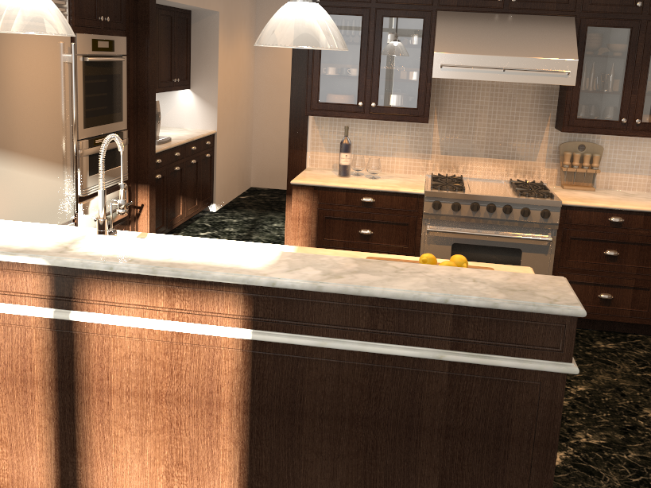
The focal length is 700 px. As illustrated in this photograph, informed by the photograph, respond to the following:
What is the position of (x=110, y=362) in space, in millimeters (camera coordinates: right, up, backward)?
(-728, -397, -2421)

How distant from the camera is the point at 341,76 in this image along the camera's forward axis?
5006mm

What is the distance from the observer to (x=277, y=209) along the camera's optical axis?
8096mm

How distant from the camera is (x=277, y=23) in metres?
2.21

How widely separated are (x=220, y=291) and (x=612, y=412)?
251 cm

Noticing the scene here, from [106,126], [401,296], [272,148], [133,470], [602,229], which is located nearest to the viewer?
[401,296]

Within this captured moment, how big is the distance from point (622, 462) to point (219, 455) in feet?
6.51

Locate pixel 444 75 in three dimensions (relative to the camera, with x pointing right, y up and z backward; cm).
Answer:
(80, 112, -460)

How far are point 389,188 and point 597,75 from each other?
1633mm

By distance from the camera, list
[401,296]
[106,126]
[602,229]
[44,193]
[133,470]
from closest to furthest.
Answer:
1. [401,296]
2. [133,470]
3. [44,193]
4. [602,229]
5. [106,126]

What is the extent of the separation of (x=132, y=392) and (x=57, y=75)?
2693 mm

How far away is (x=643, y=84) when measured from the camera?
470cm

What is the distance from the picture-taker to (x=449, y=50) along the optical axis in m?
4.57

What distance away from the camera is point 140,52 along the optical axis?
18.0 ft

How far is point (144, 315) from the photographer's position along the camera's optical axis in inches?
92.4

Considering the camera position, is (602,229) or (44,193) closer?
(44,193)

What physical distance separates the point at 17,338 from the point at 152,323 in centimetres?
51

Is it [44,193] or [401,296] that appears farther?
[44,193]

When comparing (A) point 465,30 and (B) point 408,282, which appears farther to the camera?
(A) point 465,30

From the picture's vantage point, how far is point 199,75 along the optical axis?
7.47 meters

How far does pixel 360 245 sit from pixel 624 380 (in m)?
1.89

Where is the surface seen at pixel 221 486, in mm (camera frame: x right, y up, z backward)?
(-356, -825, -2475)

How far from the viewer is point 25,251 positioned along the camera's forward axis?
93.4 inches
